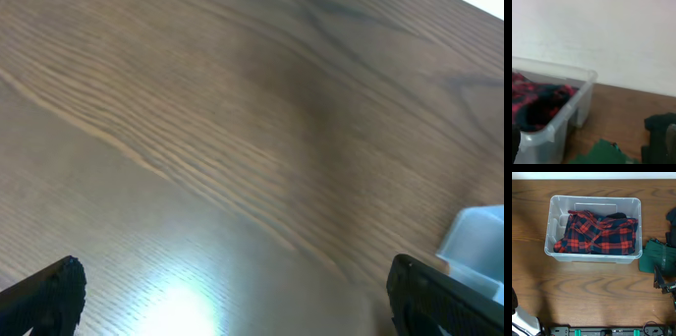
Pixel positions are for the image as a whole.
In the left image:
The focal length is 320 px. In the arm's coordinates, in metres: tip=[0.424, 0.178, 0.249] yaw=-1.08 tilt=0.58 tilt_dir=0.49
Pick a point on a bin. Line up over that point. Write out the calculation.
Bin: at (502, 242)
Spot straight below the gripper: (226, 219)
Offset right in the image ≈ 0.292 m
Offset up in the image ≈ -0.019 m
Image right, in the arm's axes = (cos(yaw), sin(yaw)) = (cos(-1.08), sin(-1.08)) = (0.471, -0.882)
Image up, in the arm's axes = (-sin(yaw), cos(yaw)) = (0.882, 0.471)
Move = offset right × image right + offset up × image up = 0.292 × (0.471, -0.882) + (-0.019) × (0.882, 0.471) = (0.121, -0.266) m
Goal = tip + move = (0.424, 0.178) + (0.121, -0.266) = (0.545, -0.088) m
Length of the move = √(0.121² + (-0.266)²) = 0.292 m
Lined up before moving (within 0.02 m)? 0.292 ≥ 0.02, so no
